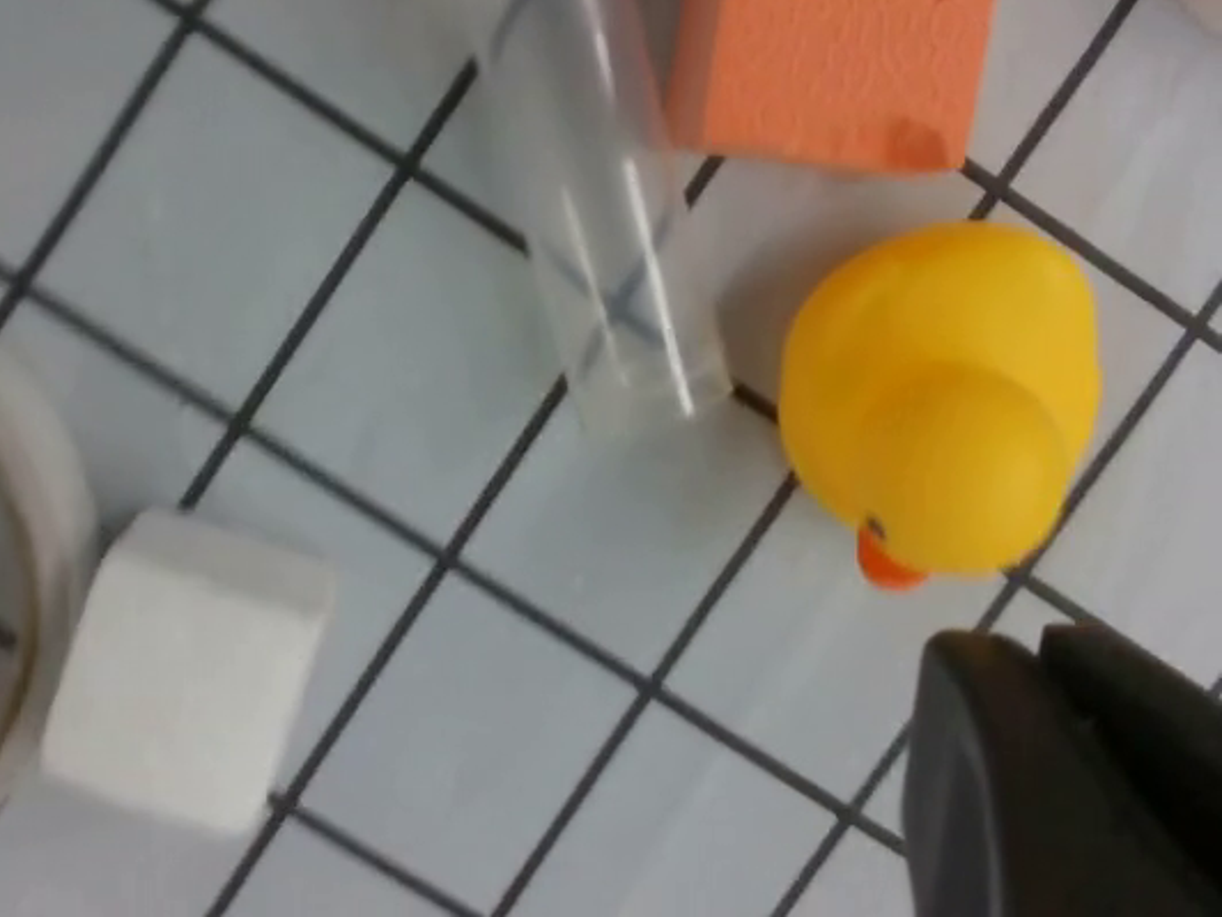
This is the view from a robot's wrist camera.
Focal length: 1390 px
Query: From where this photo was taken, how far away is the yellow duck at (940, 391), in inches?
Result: The depth is 7.1 inches.
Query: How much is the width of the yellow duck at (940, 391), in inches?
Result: 1.8 inches
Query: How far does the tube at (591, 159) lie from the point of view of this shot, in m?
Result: I'd estimate 0.221 metres.
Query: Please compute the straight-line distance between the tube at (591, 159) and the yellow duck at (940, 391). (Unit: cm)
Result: 6.8 centimetres or so.
